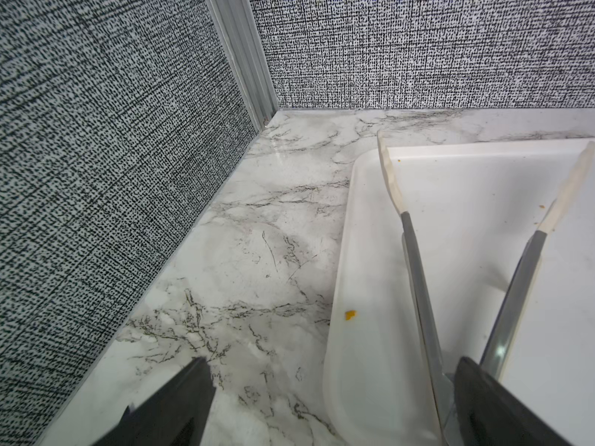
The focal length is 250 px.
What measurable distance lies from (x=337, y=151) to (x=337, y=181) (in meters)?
0.057

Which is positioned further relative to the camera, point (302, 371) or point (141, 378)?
point (141, 378)

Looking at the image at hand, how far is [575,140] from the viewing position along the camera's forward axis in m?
0.225

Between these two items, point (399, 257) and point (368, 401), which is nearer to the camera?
point (368, 401)

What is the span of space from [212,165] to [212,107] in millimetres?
81

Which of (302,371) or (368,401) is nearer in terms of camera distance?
(368,401)

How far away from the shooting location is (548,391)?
12.8cm

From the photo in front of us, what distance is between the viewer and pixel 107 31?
0.275 metres

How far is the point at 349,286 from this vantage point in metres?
0.201

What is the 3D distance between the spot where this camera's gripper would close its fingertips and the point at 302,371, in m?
0.093

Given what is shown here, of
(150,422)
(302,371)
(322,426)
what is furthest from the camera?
(302,371)

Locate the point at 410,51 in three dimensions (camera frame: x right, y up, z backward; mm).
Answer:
(167, 236, -351)

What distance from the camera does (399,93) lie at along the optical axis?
38.2 centimetres

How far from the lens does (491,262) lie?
0.594 ft

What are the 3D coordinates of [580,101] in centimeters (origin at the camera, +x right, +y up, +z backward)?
(38.3, 15.6, -29.5)

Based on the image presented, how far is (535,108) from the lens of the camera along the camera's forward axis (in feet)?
1.047

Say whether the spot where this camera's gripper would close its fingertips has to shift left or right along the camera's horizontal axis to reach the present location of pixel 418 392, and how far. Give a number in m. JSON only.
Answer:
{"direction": "right", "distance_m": 0.065}

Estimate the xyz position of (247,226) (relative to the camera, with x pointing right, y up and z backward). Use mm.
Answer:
(-51, -4, -276)

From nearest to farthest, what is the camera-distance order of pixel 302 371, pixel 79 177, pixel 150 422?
pixel 150 422
pixel 302 371
pixel 79 177

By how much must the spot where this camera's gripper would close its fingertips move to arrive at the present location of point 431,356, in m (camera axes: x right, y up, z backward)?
(0.073, -0.027, -0.054)

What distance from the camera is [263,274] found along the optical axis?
0.232 m

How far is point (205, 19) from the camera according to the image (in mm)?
370

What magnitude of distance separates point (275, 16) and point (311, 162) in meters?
0.241

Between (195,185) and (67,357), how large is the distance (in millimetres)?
219

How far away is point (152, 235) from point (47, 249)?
0.095 meters

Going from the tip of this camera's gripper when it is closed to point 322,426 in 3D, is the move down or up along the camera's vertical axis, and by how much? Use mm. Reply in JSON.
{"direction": "down", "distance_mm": 67}

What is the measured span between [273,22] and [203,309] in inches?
15.94
